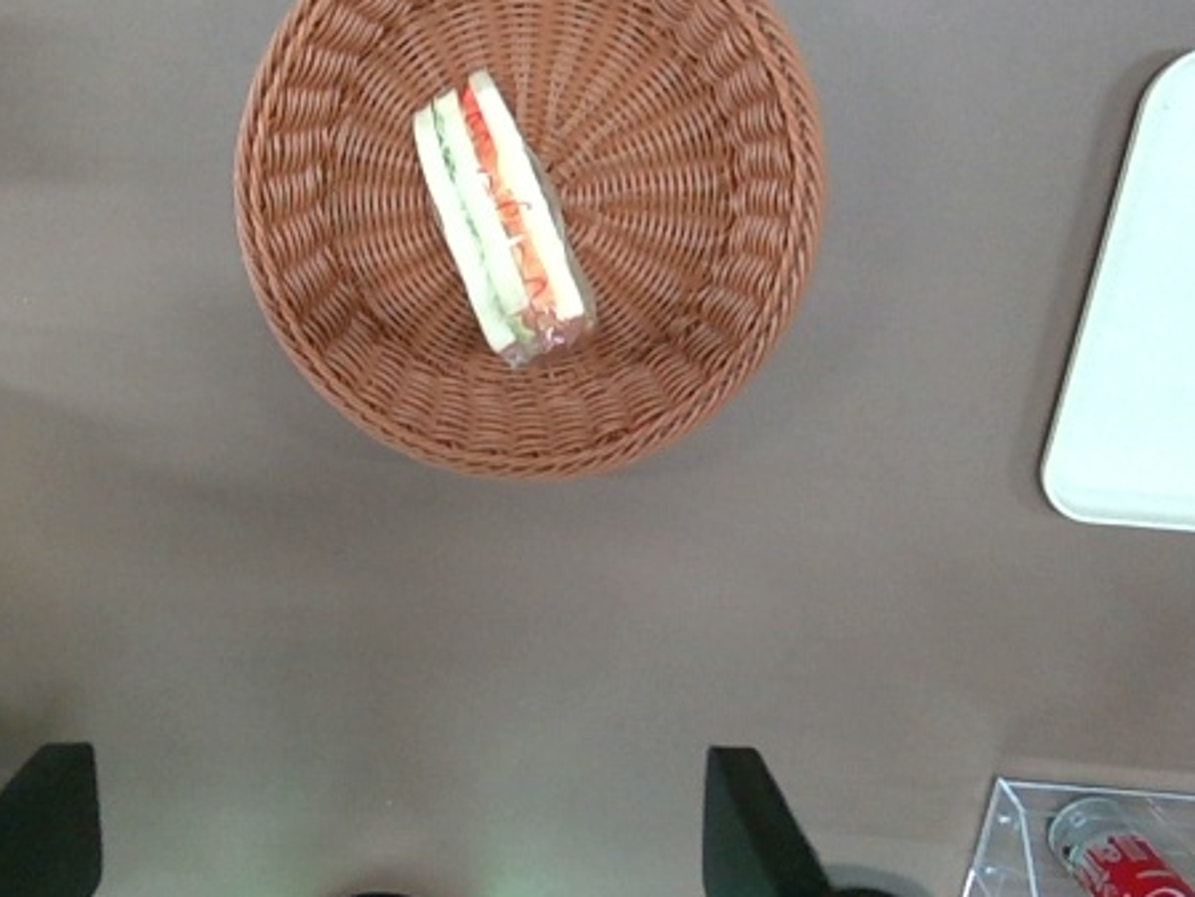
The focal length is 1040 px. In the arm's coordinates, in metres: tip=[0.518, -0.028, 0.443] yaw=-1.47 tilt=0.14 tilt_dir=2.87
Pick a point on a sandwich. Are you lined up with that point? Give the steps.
Sandwich: pixel (504, 219)
Going straight down, the gripper lands at: (488, 347)
Gap right in the image ≈ 0.006 m
Gap up in the image ≈ 0.053 m
Image right, in the arm's axes = (cos(yaw), sin(yaw)) = (cos(-1.47), sin(-1.47)) = (0.101, -0.995)
Image up, in the arm's axes = (-sin(yaw), cos(yaw)) = (0.995, 0.101)
Move = gap right × image right + gap up × image up = 0.006 × (0.101, -0.995) + 0.053 × (0.995, 0.101) = (0.053, -0.001) m
New position = tip + move = (0.518, -0.028) + (0.053, -0.001) = (0.571, -0.029) m
Distance to move = √(0.053² + (-0.001)²) = 0.053 m
Lined up (within 0.02 m)? 0.053 ≥ 0.02, so no
